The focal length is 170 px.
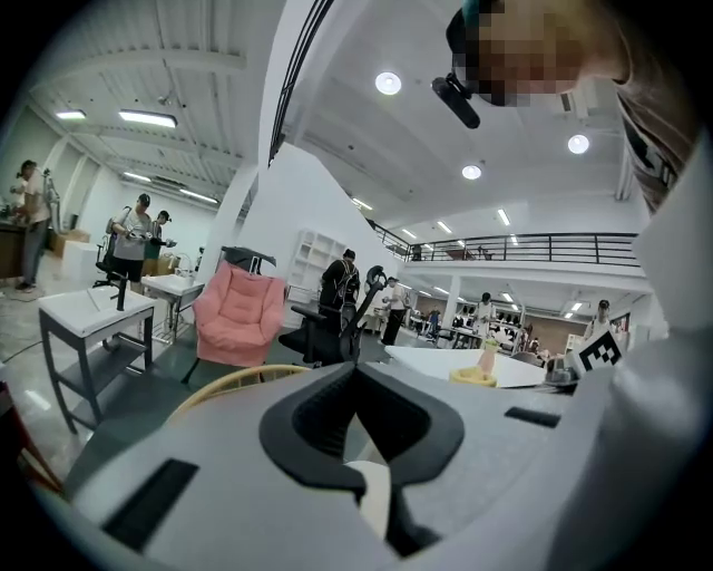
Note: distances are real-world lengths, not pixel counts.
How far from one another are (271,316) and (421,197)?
26.133ft

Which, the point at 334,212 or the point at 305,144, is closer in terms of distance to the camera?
the point at 334,212

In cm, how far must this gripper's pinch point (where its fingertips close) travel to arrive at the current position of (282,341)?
119.4

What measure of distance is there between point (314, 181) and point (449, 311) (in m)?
5.39

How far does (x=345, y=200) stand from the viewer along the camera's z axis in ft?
12.62

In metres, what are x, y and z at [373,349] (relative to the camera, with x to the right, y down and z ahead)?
(0.369, 1.363, 3.139)

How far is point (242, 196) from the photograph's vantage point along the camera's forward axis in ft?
6.60

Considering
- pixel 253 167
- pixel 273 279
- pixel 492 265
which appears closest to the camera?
pixel 273 279

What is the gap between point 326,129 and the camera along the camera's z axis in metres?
4.79

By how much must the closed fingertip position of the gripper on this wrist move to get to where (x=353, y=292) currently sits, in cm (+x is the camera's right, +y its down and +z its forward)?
(-2.8, 12.5, 234.0)

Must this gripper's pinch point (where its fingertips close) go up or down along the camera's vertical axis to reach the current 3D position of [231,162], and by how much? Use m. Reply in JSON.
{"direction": "up", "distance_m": 2.112}

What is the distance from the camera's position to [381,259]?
14.921 feet

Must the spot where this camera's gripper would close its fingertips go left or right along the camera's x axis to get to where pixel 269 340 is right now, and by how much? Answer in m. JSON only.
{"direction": "left", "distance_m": 0.593}

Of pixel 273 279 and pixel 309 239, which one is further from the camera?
pixel 309 239

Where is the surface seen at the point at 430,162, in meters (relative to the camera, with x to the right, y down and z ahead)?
(2.749, -4.316, 5.033)

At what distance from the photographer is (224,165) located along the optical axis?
2116 millimetres

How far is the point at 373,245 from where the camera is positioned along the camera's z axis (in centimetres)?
437.4

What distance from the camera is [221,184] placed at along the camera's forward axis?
10.631 ft

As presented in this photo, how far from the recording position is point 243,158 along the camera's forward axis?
7.293 feet

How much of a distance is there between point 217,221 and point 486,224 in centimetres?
936.3

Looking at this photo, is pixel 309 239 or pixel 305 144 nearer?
pixel 309 239

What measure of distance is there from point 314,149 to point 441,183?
17.590 ft

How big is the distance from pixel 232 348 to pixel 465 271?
5944 mm

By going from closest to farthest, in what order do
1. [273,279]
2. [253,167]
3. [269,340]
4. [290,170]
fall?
1. [269,340]
2. [273,279]
3. [253,167]
4. [290,170]

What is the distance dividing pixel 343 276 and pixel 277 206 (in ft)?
6.89

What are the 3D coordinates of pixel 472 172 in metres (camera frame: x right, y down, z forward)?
(3.449, -3.176, 3.780)

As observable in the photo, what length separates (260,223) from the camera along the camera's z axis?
288.7 cm
